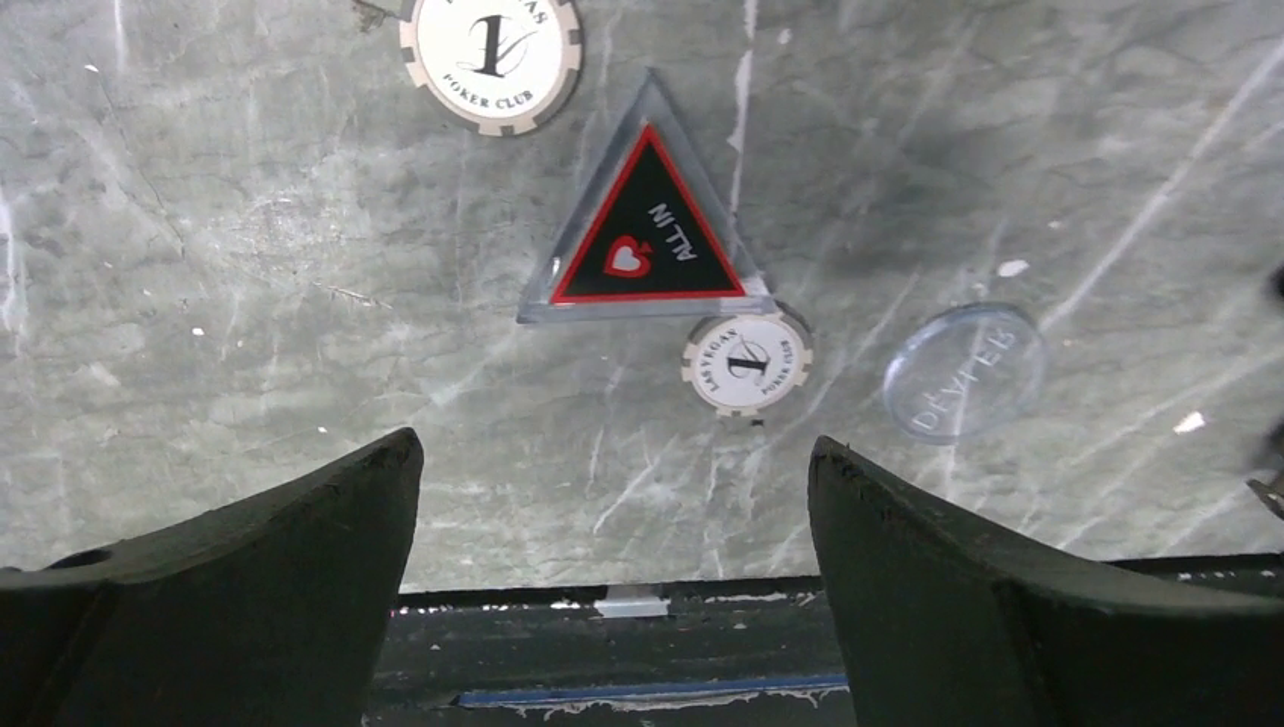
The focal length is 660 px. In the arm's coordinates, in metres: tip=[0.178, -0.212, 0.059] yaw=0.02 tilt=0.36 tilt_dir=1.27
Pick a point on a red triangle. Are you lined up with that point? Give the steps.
Red triangle: at (648, 250)
Going straight down, the gripper lands at: (600, 336)
Offset right in the image ~ 0.013 m
Offset up in the image ~ 0.031 m
Image right, in the arm's axes = (cos(yaw), sin(yaw)) = (cos(0.02), sin(0.02)) = (1.000, 0.020)
Image up, in the arm's axes = (-sin(yaw), cos(yaw)) = (-0.020, 1.000)
Move = offset right * image right + offset up * image up = 0.013 * (1.000, 0.020) + 0.031 * (-0.020, 1.000) = (0.012, 0.031) m
New position = tip + move = (0.178, -0.212) + (0.012, 0.031) = (0.190, -0.181) m
Length of the move = sqrt(0.012**2 + 0.031**2) = 0.033 m
Lined up (within 0.02 m)? 0.033 >= 0.02, so no
